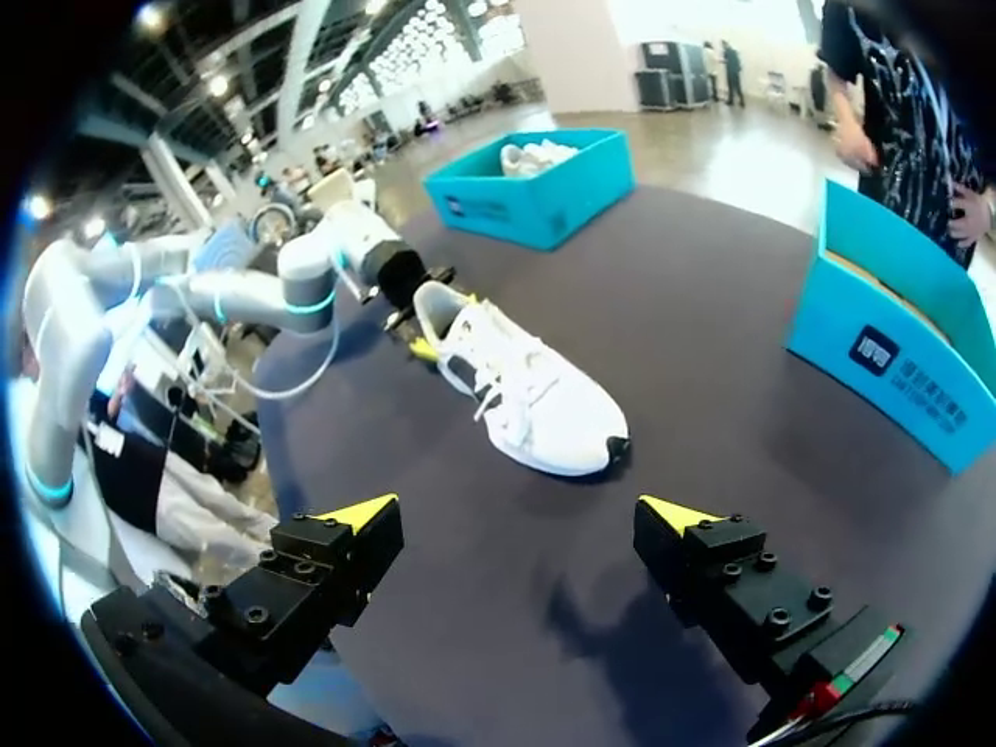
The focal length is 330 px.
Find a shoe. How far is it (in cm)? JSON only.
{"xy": [548, 416], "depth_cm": 28.7}
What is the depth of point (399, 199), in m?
3.471
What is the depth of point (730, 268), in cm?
39.8
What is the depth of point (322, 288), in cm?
44.2
